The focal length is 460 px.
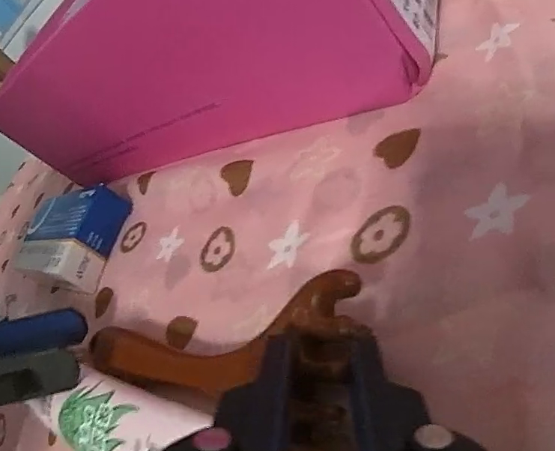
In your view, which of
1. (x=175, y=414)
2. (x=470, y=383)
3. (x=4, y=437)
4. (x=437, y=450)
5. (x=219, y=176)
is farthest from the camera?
(x=4, y=437)

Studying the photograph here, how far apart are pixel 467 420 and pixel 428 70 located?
5.16 inches

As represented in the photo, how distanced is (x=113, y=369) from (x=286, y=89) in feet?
0.448

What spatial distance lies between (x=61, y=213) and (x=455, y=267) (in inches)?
9.84

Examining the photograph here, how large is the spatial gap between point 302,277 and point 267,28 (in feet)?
0.299

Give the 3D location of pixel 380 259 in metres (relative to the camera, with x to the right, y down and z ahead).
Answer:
(0.032, 0.011, 0.141)

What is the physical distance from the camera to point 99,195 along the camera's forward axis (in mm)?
259

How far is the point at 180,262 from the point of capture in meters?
0.211

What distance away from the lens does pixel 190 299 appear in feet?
0.627

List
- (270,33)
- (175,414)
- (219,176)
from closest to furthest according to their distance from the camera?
(175,414) < (270,33) < (219,176)

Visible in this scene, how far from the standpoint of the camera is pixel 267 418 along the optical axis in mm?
85

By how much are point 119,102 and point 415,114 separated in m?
0.150

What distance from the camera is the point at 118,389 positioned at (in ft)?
0.502

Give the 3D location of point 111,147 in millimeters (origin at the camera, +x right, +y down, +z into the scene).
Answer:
(-105, -49, 275)

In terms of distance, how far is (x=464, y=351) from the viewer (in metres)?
0.107

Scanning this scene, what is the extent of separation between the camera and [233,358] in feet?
0.480

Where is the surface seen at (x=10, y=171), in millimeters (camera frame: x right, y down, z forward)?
(-772, -156, 1167)

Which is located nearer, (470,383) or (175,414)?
(470,383)

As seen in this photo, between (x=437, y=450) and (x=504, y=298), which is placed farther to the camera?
(x=504, y=298)

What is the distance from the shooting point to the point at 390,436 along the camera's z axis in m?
0.077

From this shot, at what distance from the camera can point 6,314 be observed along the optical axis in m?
0.332

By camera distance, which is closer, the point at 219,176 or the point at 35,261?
the point at 219,176

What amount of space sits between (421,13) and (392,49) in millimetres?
32
